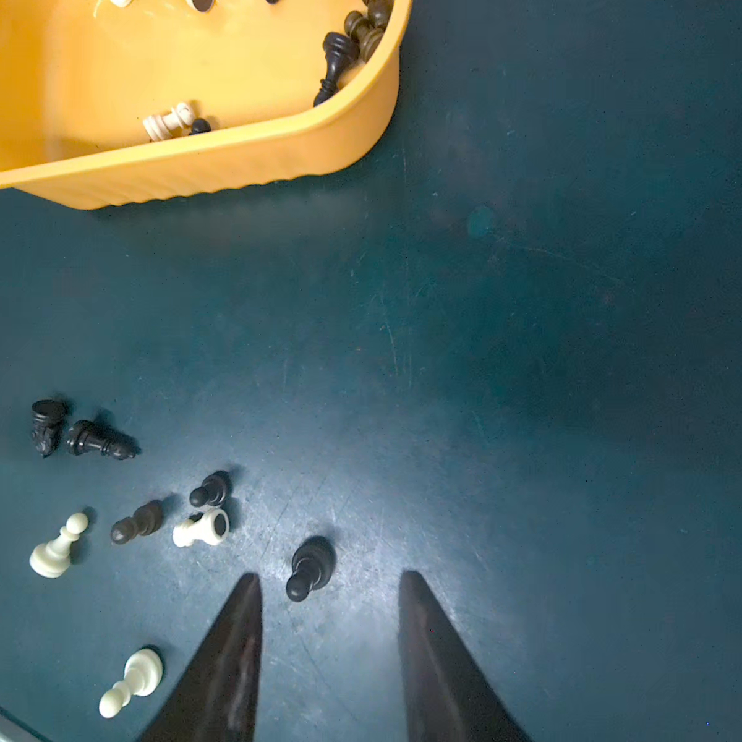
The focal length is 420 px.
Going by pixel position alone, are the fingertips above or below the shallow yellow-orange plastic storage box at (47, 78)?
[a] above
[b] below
[b]

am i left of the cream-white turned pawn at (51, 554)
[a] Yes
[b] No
[b]

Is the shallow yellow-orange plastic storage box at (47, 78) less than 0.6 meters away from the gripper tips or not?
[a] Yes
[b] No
[a]

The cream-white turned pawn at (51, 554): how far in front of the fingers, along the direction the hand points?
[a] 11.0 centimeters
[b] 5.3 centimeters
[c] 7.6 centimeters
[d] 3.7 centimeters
[a]

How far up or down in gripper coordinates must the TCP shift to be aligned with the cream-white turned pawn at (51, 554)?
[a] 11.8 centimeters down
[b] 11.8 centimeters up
[a]

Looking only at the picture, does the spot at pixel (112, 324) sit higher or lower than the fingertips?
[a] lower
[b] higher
[b]

